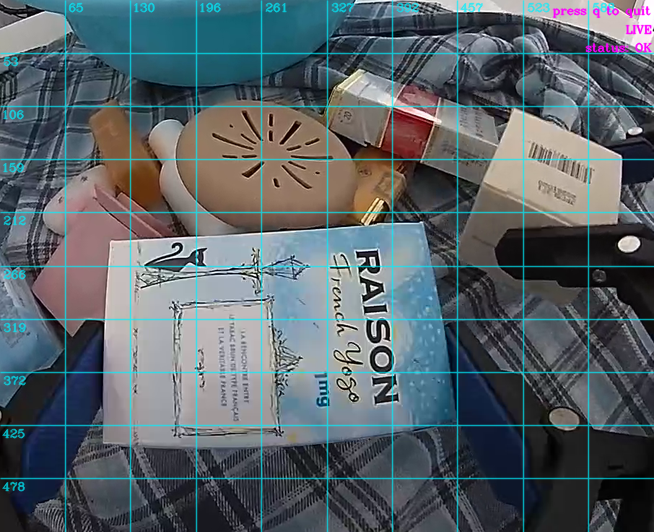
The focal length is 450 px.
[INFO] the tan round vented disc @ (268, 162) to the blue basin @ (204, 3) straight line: 7.3 centimeters
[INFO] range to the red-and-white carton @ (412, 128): 20.6 centimeters
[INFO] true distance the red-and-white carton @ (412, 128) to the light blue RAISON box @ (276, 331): 14.0 centimeters
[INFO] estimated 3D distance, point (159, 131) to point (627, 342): 27.1 centimeters
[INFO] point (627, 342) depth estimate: 19.1 centimeters
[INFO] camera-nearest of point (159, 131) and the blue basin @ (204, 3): the blue basin @ (204, 3)
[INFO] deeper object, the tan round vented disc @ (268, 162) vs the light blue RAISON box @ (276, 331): the tan round vented disc
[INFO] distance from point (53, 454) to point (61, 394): 1.4 centimeters
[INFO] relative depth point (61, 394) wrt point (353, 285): -3.4 centimeters
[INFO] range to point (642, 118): 26.6 centimeters
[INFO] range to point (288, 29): 21.5 centimeters
